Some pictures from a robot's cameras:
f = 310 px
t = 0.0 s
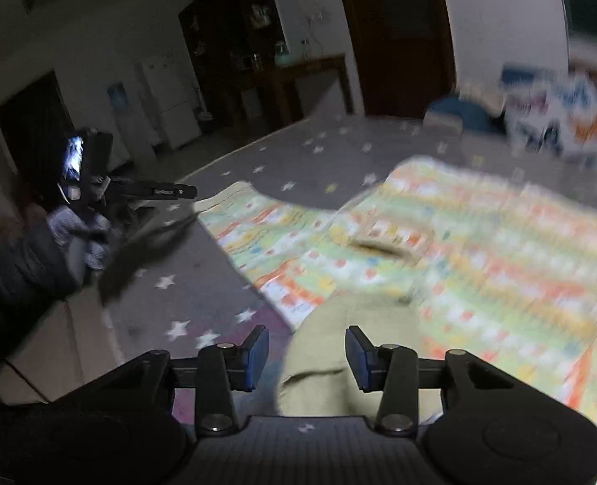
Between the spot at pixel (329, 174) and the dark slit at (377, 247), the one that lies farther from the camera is the spot at pixel (329, 174).
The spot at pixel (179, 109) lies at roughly 12.8 feet from the camera.
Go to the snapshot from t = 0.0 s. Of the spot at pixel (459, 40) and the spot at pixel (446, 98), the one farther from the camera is the spot at pixel (459, 40).
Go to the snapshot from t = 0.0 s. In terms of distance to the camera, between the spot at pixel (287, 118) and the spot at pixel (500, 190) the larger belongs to the spot at pixel (287, 118).
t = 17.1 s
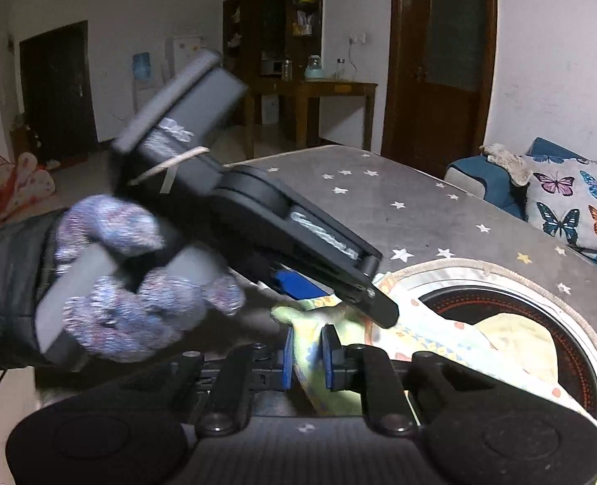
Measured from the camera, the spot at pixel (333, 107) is 8.7 feet away.
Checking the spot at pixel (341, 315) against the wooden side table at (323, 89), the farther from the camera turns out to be the wooden side table at (323, 89).
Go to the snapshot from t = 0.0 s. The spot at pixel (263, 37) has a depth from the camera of 9.3 feet.
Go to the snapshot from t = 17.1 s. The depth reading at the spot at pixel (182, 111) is 0.4 feet.
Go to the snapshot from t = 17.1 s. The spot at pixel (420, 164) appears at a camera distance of 7.4 feet.
